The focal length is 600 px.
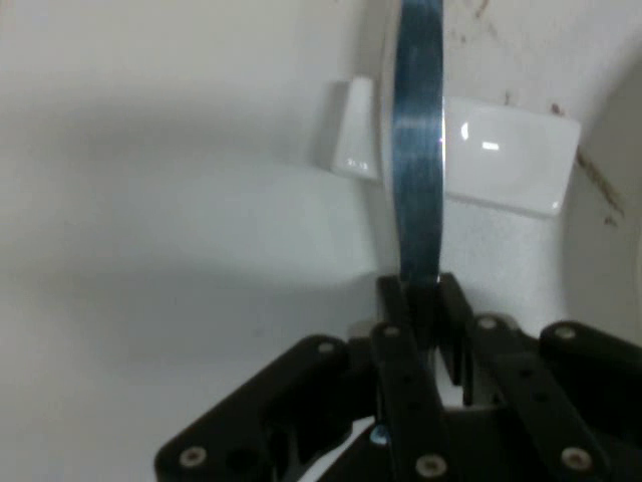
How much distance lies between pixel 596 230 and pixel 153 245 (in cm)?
15.2

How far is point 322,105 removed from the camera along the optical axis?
0.210 metres

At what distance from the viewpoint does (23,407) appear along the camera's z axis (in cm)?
22.3

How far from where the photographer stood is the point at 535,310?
0.209 metres

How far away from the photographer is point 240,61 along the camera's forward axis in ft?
0.693

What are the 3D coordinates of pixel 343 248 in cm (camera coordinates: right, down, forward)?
(0.8, 0.3, 21.2)

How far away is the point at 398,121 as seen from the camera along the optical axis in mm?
171

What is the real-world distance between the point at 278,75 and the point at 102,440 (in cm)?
14.5

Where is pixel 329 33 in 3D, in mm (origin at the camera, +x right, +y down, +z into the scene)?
(3, -71, 208)

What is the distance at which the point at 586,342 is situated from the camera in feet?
0.458

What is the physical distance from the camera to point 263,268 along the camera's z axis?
0.214m

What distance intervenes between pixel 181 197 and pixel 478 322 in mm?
115

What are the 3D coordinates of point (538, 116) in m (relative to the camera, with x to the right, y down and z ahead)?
(0.067, -0.038, 0.188)

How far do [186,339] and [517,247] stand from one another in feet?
0.394

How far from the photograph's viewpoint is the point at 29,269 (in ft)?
0.722

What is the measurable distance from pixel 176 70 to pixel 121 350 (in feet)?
0.333

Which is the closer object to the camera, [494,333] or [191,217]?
[494,333]

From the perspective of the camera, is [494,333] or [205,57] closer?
[494,333]

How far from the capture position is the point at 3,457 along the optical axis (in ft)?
0.736

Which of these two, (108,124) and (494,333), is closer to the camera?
(494,333)

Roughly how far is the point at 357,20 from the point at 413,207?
0.073 metres
